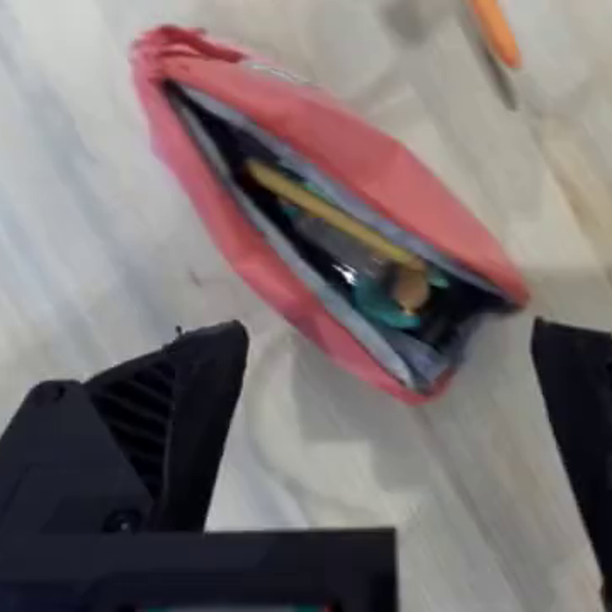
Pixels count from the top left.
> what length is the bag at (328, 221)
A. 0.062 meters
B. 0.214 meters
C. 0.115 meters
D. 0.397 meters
B
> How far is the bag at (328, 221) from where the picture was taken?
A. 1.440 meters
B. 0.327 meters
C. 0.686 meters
B
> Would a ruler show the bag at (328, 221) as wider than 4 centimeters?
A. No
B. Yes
B
